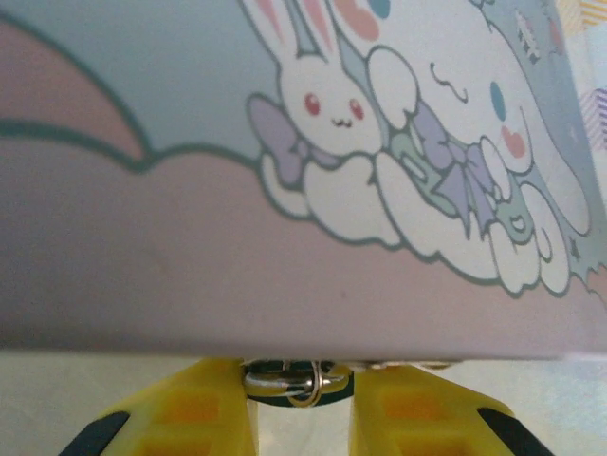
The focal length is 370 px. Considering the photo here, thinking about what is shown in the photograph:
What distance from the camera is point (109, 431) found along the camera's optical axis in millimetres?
57

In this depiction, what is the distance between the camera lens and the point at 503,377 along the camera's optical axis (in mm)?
231

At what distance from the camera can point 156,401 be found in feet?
0.216

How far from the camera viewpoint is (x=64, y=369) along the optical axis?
0.091 meters

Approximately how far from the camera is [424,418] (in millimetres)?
63

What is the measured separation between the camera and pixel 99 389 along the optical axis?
9.5cm

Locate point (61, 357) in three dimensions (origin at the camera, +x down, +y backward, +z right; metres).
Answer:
(0.032, -0.091, -0.058)

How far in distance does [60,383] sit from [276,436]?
0.070 metres

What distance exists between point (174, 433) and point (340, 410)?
33 mm

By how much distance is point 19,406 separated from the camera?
8.5 cm

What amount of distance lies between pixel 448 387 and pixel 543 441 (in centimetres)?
26.5

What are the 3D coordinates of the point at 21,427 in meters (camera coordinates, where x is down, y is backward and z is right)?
(0.046, -0.085, -0.064)

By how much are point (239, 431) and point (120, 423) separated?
2.0 cm

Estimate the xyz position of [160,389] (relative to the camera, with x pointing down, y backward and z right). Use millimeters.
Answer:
(30, -70, -26)

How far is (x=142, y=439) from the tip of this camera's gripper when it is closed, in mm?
45

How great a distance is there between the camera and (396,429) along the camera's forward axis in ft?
0.189

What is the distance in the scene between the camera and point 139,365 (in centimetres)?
10.2
